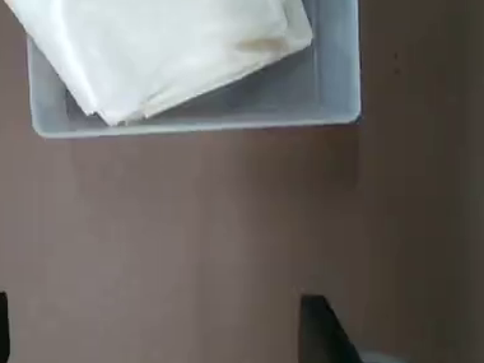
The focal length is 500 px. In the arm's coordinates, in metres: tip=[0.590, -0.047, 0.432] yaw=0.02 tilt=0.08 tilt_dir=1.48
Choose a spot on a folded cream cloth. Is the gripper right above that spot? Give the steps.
Folded cream cloth: pixel (156, 3)
Spot straight below the gripper: (179, 168)
Offset right in the picture ≈ -0.021 m
Offset up in the picture ≈ 0.168 m
Picture right, in the arm's axes = (cos(yaw), sin(yaw)) = (cos(0.02), sin(0.02)) = (1.000, 0.020)
Picture up, in the arm's axes = (-sin(yaw), cos(yaw)) = (-0.020, 1.000)
Move = offset right * picture right + offset up * picture up = -0.021 * (1.000, 0.020) + 0.168 * (-0.020, 1.000) = (-0.024, 0.168) m
Goal = tip + move = (0.590, -0.047) + (-0.024, 0.168) = (0.566, 0.121) m
Length of the move = sqrt((-0.024)^2 + 0.168^2) = 0.170 m
Lined up (within 0.02 m)? 0.170 >= 0.02, so no
